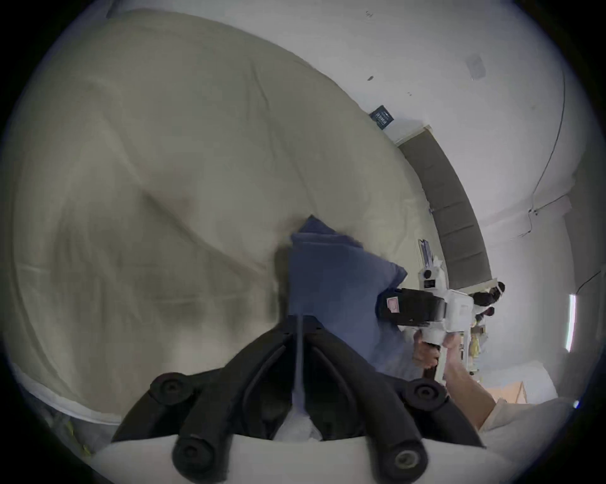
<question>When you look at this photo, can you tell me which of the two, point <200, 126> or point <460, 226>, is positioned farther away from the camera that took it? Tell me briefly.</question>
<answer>Comparing point <460, 226> and point <200, 126>, the more distant object is point <460, 226>.</answer>
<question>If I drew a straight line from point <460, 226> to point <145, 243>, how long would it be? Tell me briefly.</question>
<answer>Measured point to point, point <460, 226> and point <145, 243> are 1229 mm apart.</answer>
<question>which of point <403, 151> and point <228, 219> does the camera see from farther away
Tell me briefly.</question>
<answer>Given point <403, 151> and point <228, 219>, the farther one from the lens is point <403, 151>.</answer>
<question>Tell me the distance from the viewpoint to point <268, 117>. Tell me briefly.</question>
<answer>Point <268, 117> appears at a camera distance of 210 mm.</answer>
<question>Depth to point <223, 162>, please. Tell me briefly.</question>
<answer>From where the picture was taken, point <223, 162> is about 148 mm away.</answer>
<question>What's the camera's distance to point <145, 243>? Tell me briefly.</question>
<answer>The z-distance from the camera to point <145, 243> is 91 mm.</answer>
